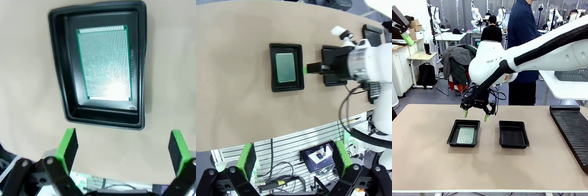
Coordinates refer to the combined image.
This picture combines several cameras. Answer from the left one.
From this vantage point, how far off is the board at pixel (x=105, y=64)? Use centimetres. roughly 26.5 cm
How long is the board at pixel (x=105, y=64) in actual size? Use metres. roughly 0.121 m
